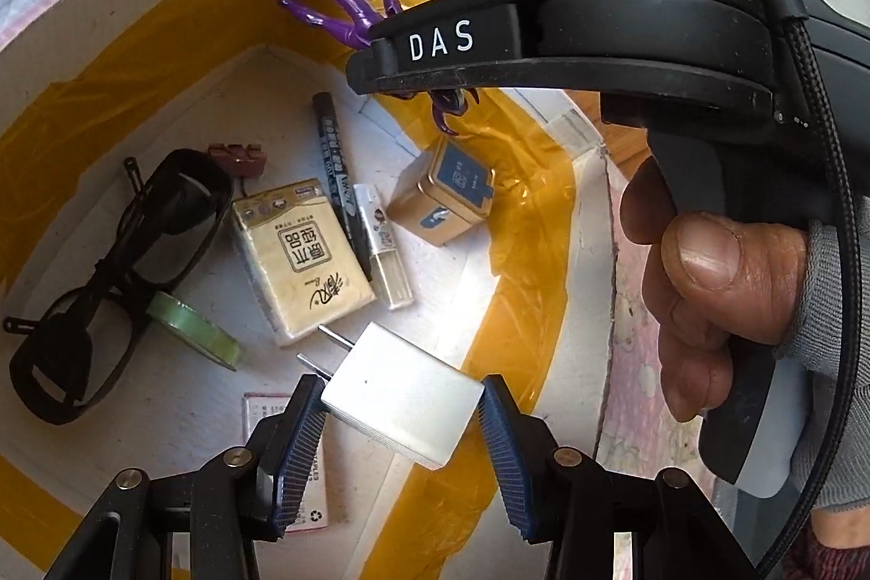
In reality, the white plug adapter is 4.1 cm wide.
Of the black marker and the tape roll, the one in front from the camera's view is the tape roll.
